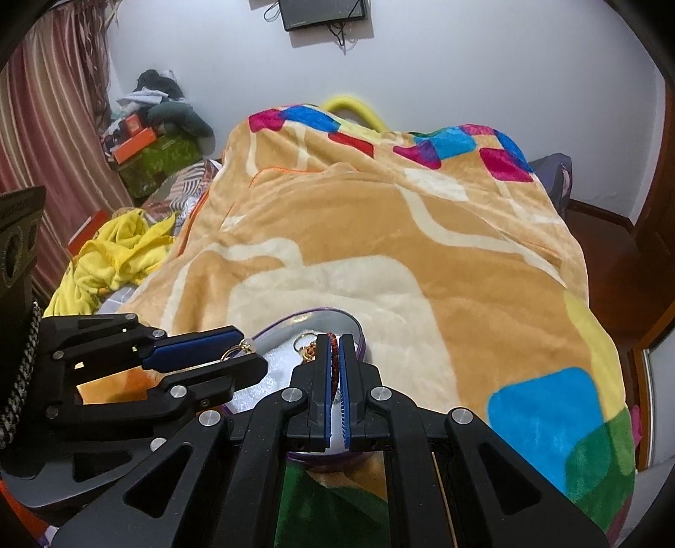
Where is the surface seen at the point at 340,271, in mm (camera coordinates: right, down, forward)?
(10, -6, 222)

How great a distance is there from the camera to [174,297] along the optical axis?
225 mm

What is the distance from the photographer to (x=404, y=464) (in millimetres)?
50

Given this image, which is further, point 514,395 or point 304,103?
point 304,103

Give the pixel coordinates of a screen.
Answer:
[323, 13]

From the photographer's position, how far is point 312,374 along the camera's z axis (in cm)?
9.3

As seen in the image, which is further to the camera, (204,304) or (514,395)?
(204,304)

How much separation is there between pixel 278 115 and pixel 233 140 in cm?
12.8

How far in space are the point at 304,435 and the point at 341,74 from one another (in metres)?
1.41

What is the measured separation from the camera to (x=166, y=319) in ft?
0.68

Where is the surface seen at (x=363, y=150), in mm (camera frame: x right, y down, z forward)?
(73, -274, 505)

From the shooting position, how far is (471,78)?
2.656ft

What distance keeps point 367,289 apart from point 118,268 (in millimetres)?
523

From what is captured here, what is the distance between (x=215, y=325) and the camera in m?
0.21

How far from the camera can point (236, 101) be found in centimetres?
121.1

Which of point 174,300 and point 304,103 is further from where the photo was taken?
point 304,103

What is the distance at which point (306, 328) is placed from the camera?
172 mm

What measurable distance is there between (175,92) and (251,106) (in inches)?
22.28
